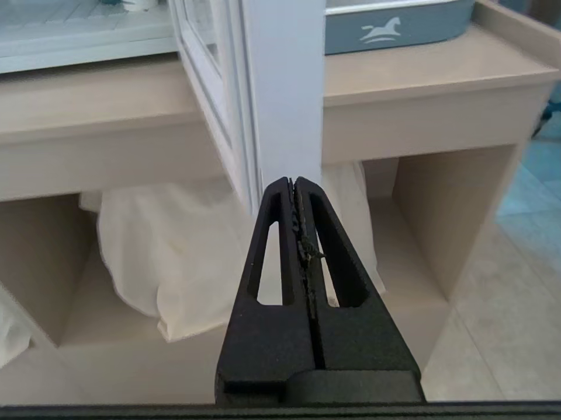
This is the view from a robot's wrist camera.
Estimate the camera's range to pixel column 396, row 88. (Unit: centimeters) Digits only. 44.7
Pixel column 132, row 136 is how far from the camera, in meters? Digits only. 0.447
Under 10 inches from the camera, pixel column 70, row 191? no
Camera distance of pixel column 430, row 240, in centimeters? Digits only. 83.7
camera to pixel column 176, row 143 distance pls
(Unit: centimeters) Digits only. 46.2
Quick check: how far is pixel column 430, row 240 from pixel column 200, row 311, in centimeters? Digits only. 51.2
